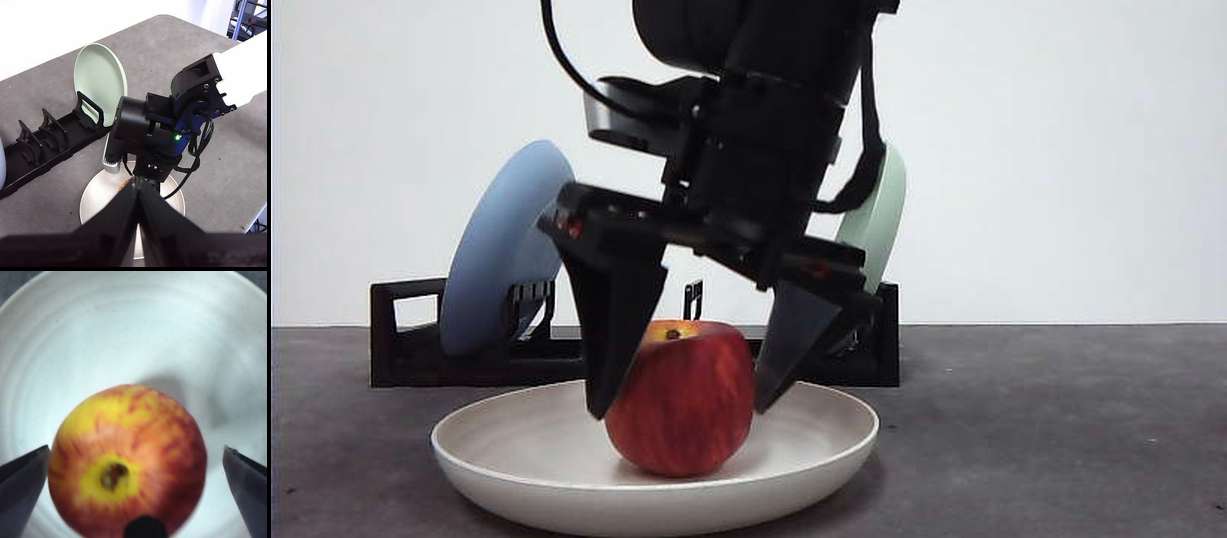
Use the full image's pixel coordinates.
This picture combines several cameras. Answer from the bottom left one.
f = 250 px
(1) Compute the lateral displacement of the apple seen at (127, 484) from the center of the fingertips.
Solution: 0.6 cm to the left
